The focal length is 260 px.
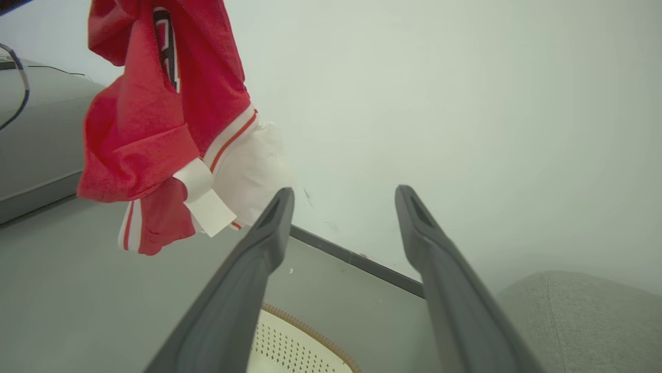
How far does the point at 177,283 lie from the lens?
64.7 centimetres

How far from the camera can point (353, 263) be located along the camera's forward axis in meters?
0.731

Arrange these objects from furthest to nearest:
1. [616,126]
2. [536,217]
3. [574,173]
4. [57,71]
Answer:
[57,71] > [536,217] > [574,173] > [616,126]

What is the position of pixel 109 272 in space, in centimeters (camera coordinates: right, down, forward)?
(-58.0, 23.0, 64.9)

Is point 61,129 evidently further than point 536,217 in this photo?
Yes

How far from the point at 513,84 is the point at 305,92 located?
1.260ft

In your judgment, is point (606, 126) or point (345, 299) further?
point (345, 299)

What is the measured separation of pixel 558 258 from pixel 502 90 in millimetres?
325

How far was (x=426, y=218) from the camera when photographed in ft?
0.272

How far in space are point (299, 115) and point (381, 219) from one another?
0.317 metres

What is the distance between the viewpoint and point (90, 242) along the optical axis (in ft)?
2.382

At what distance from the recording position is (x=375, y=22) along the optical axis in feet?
1.430

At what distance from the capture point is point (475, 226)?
1.668ft

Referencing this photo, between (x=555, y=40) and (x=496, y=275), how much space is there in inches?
17.26

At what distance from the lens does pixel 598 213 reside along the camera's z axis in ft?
1.292

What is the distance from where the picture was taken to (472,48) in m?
0.386

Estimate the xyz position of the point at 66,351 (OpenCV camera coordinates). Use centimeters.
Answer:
(-53.7, 33.8, 48.3)

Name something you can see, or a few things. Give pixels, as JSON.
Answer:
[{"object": "hanging garment", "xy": [155, 103]}]
